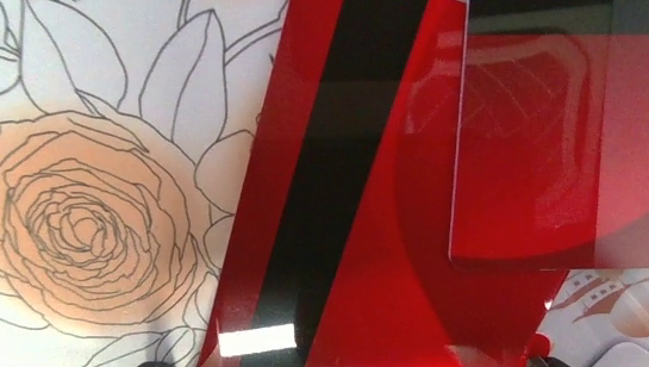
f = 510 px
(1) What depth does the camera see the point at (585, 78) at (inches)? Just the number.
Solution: 2.8
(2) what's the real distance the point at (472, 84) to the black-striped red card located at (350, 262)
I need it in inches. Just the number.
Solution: 1.3
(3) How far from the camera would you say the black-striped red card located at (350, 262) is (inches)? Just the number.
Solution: 3.3
